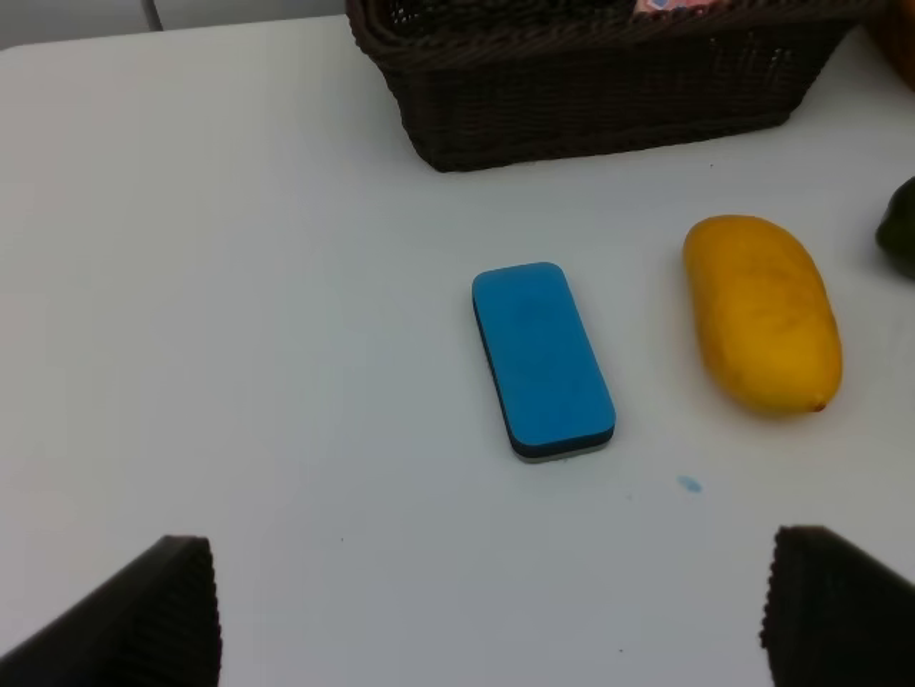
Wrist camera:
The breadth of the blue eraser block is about 5.0 centimetres.
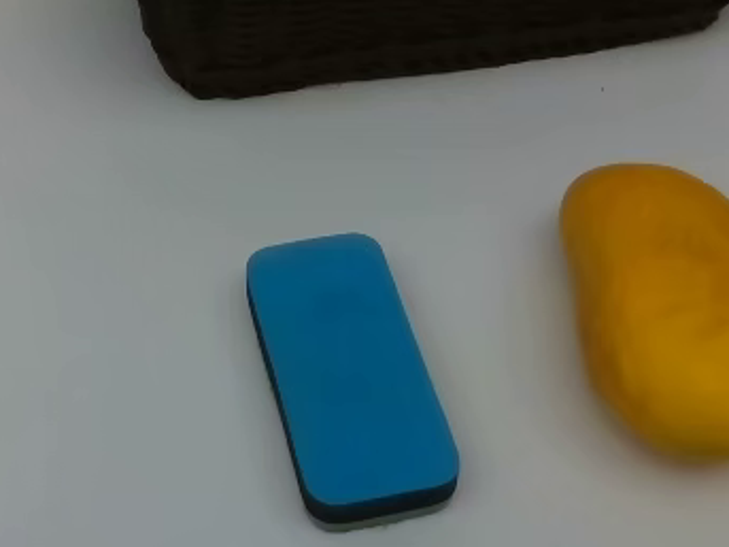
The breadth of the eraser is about 5.0 centimetres.
